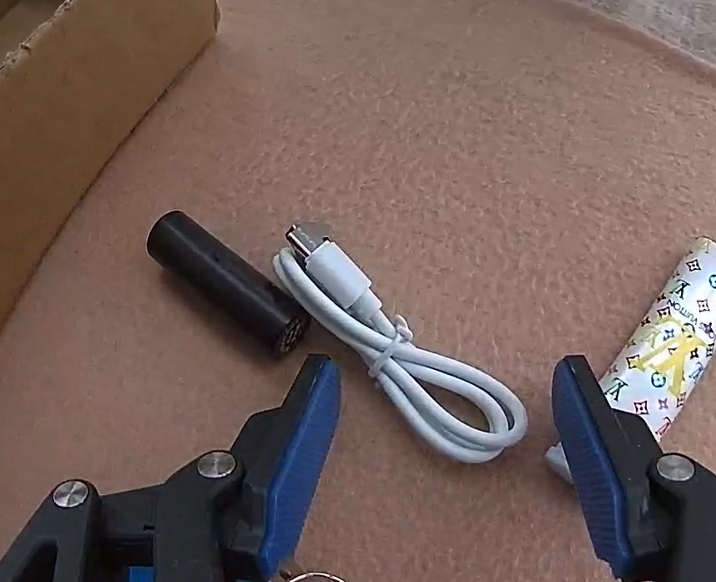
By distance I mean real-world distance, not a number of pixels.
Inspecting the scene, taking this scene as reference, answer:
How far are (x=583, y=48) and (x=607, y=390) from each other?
0.129 metres

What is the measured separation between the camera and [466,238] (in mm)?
146

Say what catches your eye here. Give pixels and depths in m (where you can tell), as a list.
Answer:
- cardboard box [48, 121]: 0.130 m
- patterned tube [683, 330]: 0.118 m
- coiled white USB cable [409, 346]
- black cylinder [224, 288]: 0.134 m

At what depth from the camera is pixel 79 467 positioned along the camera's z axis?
136 millimetres

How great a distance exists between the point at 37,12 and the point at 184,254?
195 millimetres

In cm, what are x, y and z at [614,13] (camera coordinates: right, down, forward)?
(10.5, -11.6, 17.4)

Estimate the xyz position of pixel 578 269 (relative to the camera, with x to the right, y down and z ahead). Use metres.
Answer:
(0.063, -0.005, 0.139)

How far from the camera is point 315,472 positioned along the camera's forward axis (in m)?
0.098

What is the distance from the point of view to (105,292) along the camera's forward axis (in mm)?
153

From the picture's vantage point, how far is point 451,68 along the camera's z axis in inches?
6.60

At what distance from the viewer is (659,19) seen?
17.1cm

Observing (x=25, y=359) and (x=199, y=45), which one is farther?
(x=199, y=45)

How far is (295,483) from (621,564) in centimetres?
5.5

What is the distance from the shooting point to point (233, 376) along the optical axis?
0.140m

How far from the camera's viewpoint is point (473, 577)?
0.116m

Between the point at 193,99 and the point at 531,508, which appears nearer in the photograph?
the point at 531,508

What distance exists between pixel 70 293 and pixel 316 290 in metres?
0.093
